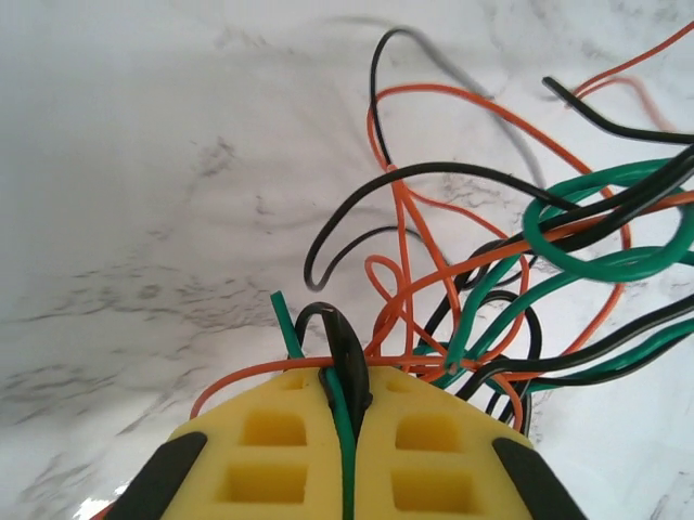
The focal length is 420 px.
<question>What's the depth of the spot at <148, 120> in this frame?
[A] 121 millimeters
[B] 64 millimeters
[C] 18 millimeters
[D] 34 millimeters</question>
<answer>A</answer>
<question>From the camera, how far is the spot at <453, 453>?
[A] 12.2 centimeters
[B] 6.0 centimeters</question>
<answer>B</answer>
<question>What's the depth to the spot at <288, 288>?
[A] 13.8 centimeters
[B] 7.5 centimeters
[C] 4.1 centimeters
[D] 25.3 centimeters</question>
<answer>A</answer>
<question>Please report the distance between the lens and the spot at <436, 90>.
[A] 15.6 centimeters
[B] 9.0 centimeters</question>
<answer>A</answer>
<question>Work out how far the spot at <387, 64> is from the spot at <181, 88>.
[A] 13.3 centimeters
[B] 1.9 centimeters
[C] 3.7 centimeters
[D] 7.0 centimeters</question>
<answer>D</answer>
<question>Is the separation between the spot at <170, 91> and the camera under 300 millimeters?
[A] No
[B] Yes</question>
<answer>B</answer>
